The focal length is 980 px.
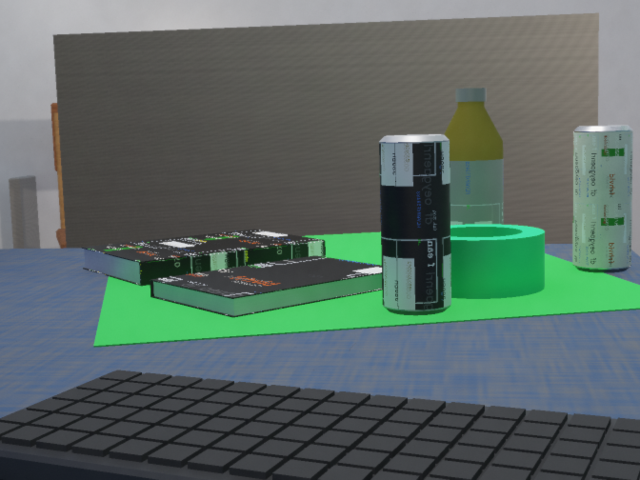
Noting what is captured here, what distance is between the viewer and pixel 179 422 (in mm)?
442

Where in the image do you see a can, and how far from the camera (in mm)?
(602,198), 884 mm

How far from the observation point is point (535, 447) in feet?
1.29

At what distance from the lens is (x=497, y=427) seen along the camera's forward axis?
0.42m

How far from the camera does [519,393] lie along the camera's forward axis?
0.53 meters

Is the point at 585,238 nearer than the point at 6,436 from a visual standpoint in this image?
No

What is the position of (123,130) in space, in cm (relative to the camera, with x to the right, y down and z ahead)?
(-30.0, -16.6, 149.8)

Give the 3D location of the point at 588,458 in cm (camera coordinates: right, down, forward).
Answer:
(10.5, 8.6, 38.2)

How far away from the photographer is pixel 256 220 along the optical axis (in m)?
1.49

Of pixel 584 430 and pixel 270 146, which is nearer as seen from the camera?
pixel 584 430

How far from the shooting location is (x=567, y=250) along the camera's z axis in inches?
41.28

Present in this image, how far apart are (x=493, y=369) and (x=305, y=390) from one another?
145 millimetres

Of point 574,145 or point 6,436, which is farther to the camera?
point 574,145

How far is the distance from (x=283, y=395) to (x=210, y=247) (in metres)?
0.52

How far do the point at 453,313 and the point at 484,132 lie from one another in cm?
27.0

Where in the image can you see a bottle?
[474,162]

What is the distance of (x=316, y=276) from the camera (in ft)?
2.72

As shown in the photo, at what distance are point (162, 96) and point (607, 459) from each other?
1196 millimetres

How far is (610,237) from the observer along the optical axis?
88.7cm

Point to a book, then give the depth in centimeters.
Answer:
(196, 254), 93.2 centimeters
